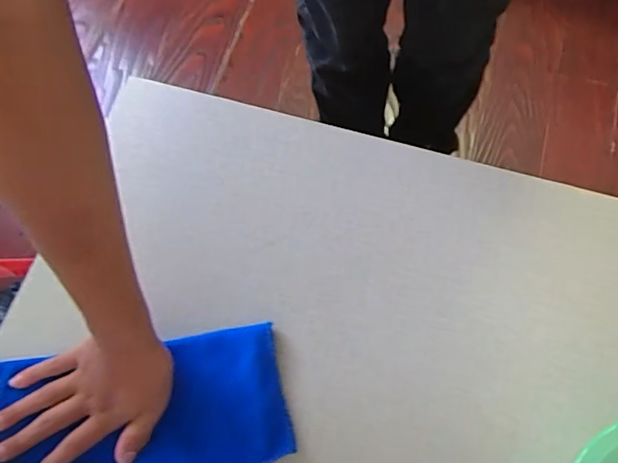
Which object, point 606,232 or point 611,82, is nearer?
point 606,232

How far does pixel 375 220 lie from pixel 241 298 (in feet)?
0.505

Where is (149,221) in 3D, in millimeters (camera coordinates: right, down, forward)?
(-156, -10, 516)

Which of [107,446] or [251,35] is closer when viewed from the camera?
[107,446]

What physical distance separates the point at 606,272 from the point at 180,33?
3.516 ft

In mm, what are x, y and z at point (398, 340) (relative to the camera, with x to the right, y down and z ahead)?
(88, 106, 469)

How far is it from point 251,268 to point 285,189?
92 mm

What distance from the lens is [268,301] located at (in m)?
0.483

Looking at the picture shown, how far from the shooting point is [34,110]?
27.7 centimetres

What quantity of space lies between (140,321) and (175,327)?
0.080 m

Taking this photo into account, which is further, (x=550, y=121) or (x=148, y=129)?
(x=550, y=121)

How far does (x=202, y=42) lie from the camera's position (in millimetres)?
1174

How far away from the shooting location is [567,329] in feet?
1.474

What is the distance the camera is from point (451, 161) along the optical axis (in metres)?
0.496

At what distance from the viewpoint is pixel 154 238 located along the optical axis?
509mm

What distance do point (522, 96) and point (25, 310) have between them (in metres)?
1.002

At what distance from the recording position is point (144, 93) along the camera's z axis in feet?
1.805

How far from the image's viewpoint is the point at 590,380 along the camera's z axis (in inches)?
16.98

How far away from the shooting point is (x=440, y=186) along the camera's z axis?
0.496 metres

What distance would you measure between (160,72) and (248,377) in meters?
0.908

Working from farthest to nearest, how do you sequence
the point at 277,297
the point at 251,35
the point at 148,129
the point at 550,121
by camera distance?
the point at 251,35 > the point at 550,121 > the point at 148,129 > the point at 277,297

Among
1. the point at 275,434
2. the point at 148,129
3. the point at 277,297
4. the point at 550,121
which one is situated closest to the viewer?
the point at 275,434

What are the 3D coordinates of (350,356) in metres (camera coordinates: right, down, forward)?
(0.041, 0.119, 0.466)
